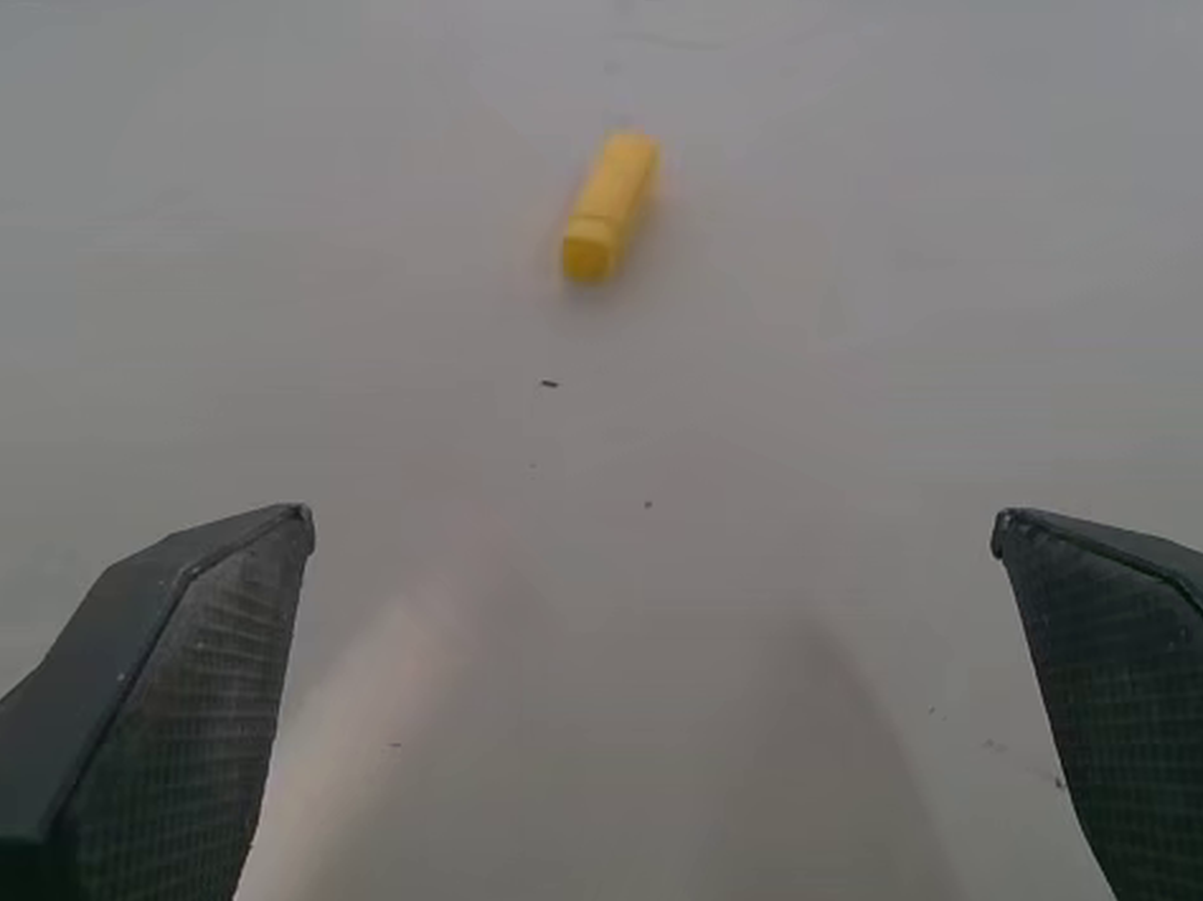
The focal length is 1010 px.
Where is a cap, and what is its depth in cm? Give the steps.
Pixel: (610, 206)
Opposite edges: (581, 195), (637, 219)
Size in pixels = √((637 − 581)² + (219 − 195)²) = 61 px
Physical size ≈ 1.0 cm
Depth = focal length × physical size / size in pixels = 1010 × 1.0 / 61 = 16.6 cm
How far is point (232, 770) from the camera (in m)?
0.079
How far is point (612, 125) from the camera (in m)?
0.212
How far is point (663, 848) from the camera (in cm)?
11.2
